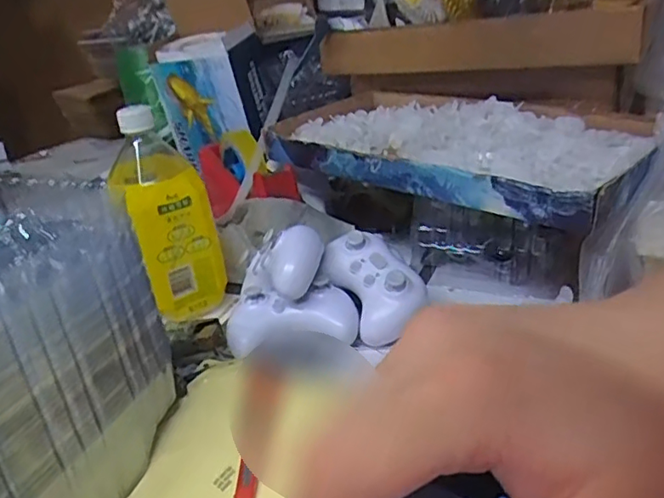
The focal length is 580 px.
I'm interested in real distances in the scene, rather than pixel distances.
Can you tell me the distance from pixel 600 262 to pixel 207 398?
31.5cm

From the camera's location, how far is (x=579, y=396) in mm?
121

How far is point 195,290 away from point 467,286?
265 mm

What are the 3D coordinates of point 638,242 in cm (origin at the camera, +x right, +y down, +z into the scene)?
(20.9, -0.4, 39.6)

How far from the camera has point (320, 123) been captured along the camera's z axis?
0.669 m

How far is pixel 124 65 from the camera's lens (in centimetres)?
107.2

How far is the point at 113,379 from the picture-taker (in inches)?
13.97

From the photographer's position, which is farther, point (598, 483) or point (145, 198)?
point (145, 198)

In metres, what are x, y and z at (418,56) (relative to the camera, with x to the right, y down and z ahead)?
(0.103, -0.228, 0.688)

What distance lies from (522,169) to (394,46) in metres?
0.304

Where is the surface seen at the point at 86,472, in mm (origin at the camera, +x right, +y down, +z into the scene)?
(-143, 131, 339)

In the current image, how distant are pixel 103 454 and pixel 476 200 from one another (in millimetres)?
328

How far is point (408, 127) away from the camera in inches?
25.46

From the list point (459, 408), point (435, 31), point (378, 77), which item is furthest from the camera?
point (378, 77)

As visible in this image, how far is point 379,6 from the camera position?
767 millimetres

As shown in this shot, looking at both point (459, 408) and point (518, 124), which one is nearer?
point (459, 408)

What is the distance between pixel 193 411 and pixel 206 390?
0.069 ft

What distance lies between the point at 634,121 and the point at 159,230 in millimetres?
446

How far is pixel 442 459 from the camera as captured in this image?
11.4 cm

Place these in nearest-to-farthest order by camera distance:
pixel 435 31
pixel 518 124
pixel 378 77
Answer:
1. pixel 518 124
2. pixel 435 31
3. pixel 378 77

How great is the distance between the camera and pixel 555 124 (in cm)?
54.9

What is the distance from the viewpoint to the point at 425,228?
0.565 m

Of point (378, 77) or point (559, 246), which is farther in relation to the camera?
point (378, 77)
